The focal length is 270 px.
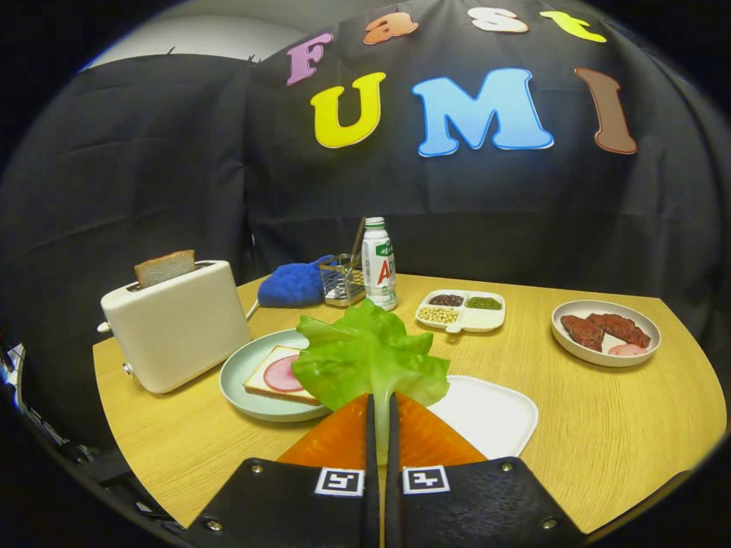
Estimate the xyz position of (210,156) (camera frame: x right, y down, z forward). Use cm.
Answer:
(-68.1, -59.1, 95.3)

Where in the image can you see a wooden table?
[611, 427]

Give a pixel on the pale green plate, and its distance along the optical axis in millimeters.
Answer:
(242, 391), 308 millimeters

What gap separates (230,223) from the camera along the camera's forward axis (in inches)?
43.67

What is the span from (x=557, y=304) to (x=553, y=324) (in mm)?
162

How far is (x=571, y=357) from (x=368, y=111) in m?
0.888

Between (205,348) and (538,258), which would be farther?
(538,258)

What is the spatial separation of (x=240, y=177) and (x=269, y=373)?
43.90 inches

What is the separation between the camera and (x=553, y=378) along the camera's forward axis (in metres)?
0.271

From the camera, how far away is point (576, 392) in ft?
0.754

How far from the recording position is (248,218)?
1145 millimetres

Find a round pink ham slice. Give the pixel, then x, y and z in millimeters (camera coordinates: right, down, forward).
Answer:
(282, 374), at (-112, 150, 329)

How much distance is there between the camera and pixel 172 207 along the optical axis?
2.839ft

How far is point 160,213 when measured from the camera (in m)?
0.828

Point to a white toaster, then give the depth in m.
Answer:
(177, 327), 0.316 m

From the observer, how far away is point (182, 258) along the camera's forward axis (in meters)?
0.370

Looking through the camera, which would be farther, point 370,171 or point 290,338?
point 370,171

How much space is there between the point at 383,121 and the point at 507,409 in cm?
84.5

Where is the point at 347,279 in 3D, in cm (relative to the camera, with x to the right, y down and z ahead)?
(-4.0, 1.4, 59.1)

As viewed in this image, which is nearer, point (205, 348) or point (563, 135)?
point (205, 348)

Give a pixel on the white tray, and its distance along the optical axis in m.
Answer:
(497, 416), 0.226 m

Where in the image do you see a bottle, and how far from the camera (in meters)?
(378, 263), 0.524 meters

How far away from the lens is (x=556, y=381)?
0.863ft
